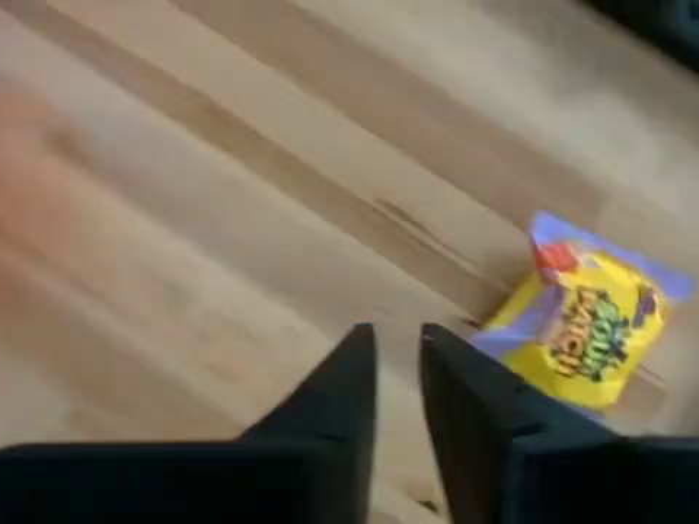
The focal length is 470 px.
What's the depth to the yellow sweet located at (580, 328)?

The yellow sweet located at (580, 328) has a depth from the camera of 197 mm.

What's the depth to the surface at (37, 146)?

The surface at (37, 146) has a depth from the camera of 220 mm.

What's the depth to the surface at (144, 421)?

The surface at (144, 421) has a depth from the camera of 225 mm.

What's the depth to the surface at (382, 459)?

The surface at (382, 459) has a depth from the camera of 222 mm.

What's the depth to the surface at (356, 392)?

The surface at (356, 392) has a depth from the camera of 72 mm.

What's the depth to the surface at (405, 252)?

The surface at (405, 252) has a depth from the camera of 216 mm.

